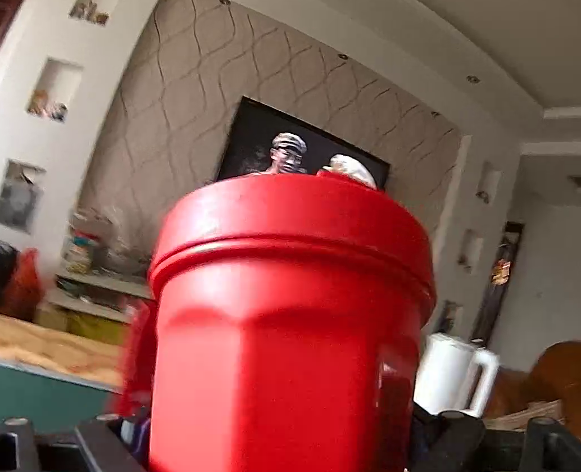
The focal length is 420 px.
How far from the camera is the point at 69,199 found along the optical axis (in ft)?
7.235

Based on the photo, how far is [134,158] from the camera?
241.1cm

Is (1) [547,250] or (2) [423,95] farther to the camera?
(1) [547,250]

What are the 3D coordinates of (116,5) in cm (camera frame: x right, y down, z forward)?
(-107.5, -151.0, 220.7)

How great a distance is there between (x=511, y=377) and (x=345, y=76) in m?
2.343

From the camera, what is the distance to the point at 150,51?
7.838 feet

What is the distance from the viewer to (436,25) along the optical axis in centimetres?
262.5

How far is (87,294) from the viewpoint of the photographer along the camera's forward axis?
2124 millimetres

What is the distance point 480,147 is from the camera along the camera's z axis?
11.662 ft

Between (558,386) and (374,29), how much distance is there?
278.3 centimetres

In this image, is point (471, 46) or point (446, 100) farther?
point (446, 100)

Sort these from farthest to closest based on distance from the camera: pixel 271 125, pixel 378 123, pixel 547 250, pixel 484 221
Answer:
pixel 547 250
pixel 484 221
pixel 378 123
pixel 271 125

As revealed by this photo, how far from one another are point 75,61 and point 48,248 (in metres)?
1.147

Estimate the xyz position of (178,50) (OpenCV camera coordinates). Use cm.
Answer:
(-70.3, -122.6, 246.5)

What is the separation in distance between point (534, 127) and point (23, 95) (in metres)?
4.143

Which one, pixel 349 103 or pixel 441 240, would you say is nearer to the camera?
pixel 349 103

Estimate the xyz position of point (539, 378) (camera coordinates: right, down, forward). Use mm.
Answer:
(1506, 796, 2078)

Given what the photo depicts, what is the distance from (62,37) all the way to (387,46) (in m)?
2.354

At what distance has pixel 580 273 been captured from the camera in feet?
12.368

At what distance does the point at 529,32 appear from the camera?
2314 millimetres

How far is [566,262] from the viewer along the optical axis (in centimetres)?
397.0

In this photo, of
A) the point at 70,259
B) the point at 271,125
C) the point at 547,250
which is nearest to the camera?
the point at 70,259

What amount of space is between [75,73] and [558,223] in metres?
4.904
